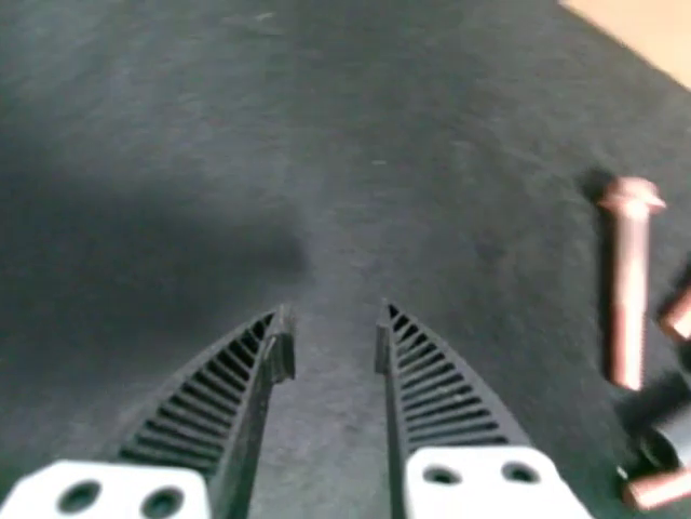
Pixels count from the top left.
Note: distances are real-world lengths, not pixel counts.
What's the length of the vector from point (185, 270) to point (328, 193)? Answer: around 2.0in
What's the range from the camera to point (302, 292)? Answer: around 6.0in
How far away does point (626, 483) sit from the point where this was shot? Answer: around 6.4in
